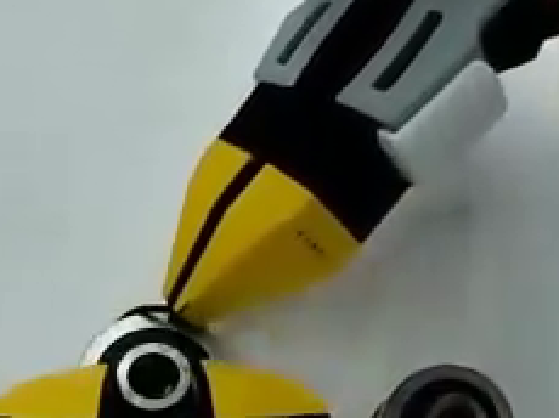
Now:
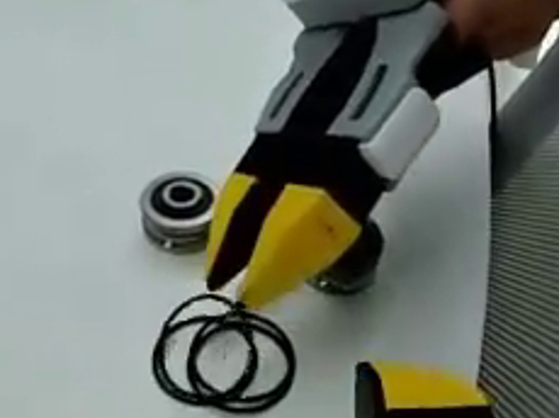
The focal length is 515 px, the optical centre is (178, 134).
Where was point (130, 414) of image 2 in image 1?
out of view
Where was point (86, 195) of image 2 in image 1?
out of view
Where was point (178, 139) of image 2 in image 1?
[142, 202]
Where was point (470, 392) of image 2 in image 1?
on the gripper
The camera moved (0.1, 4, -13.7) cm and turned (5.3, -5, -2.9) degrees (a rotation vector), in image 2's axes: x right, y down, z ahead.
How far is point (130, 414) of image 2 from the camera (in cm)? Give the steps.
In image 1: out of view, so can't triangulate
Depth by eye ≈ 18.3 cm
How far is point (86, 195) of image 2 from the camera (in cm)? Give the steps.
In image 1: out of view, so can't triangulate
Depth by eye ≈ 28.9 cm
